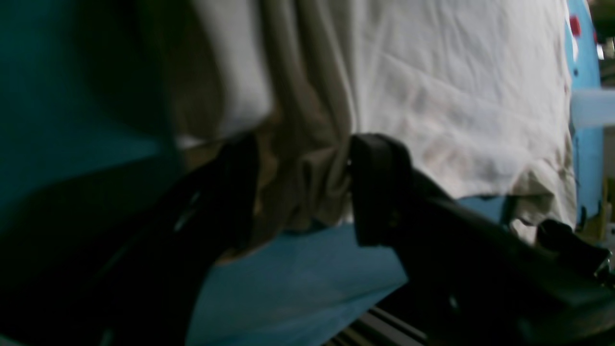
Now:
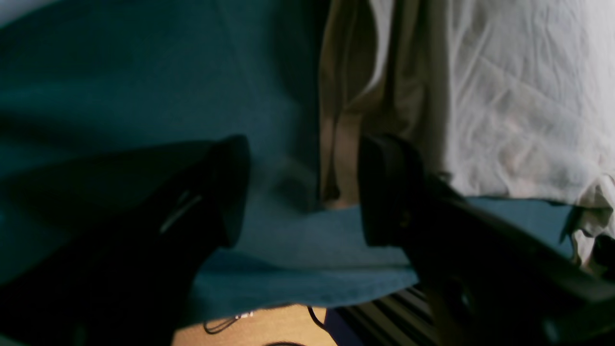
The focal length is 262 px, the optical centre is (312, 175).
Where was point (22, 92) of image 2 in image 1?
out of view
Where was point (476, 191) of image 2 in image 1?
hidden
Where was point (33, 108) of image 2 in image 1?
out of view
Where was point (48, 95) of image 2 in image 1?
out of view
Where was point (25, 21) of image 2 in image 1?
out of view
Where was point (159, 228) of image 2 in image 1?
on the gripper
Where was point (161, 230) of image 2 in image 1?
on the gripper
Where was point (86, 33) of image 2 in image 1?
out of view
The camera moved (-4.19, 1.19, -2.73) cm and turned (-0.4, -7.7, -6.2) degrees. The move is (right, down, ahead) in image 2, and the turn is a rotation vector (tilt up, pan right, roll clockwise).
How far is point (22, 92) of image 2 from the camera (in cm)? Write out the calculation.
Same point in image 1: out of view, so can't triangulate
Depth ≈ 8.2 cm
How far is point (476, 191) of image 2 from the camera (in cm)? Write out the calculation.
Same point in image 1: hidden, so can't triangulate
Depth ≈ 19.2 cm
